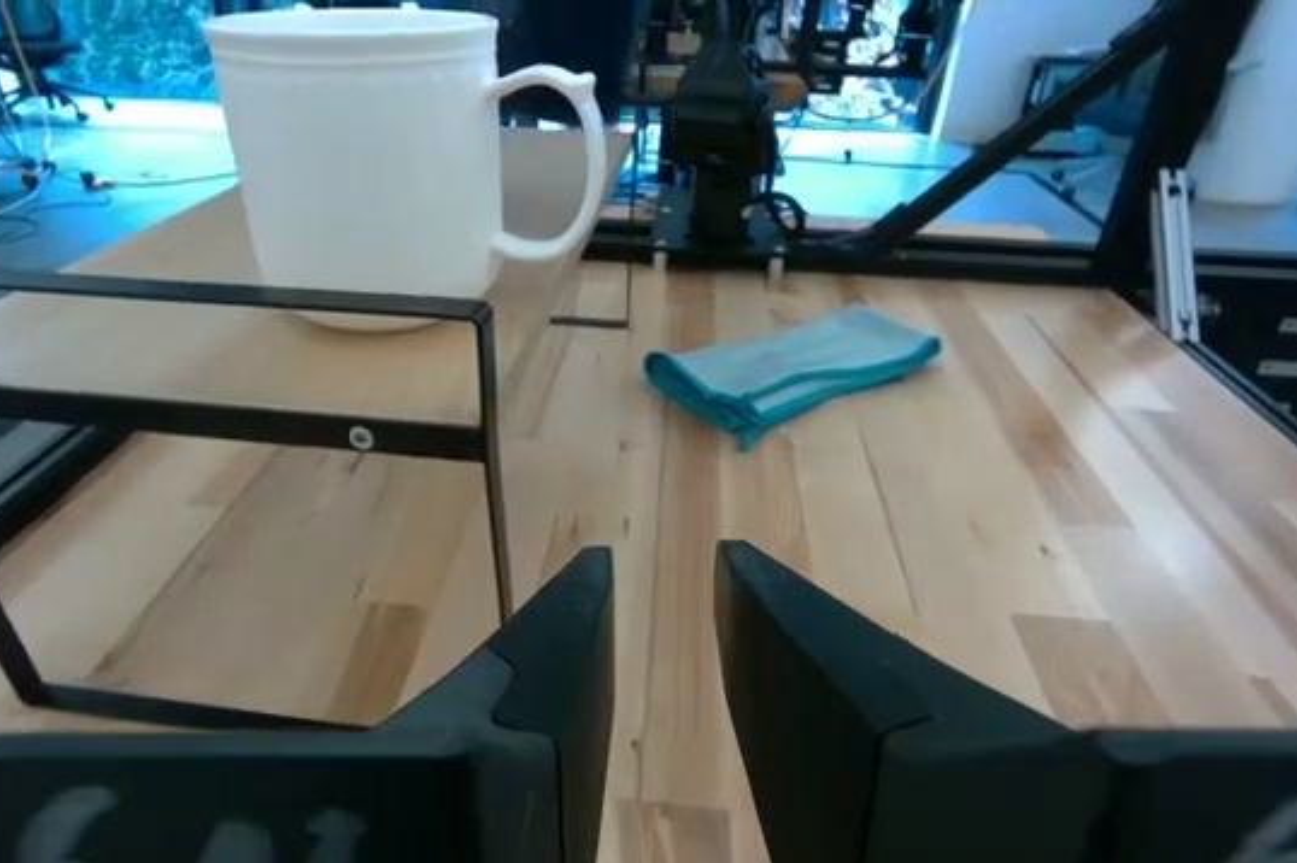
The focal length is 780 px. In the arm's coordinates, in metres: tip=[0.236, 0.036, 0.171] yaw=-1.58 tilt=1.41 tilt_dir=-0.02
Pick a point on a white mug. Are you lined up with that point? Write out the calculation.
White mug: at (358, 87)
Where the gripper would land if lowered straight down: below the image
Offset right in the image ≈ -0.074 m
Offset up in the image ≈ 0.147 m
Image right, in the arm's axes = (cos(yaw), sin(yaw)) = (cos(-1.58), sin(-1.58)) = (-0.009, -1.000)
Image up, in the arm's axes = (-sin(yaw), cos(yaw)) = (1.000, -0.009)
Move = offset right · image right + offset up · image up = -0.074 · (-0.009, -1.000) + 0.147 · (1.000, -0.009) = (0.148, 0.073) m
Target = tip + move = (0.236, 0.036) + (0.148, 0.073) = (0.384, 0.109) m
Length of the move = √(0.148² + 0.073²) = 0.165 m
Lined up (within 0.02 m)? 0.165 ≥ 0.02, so no
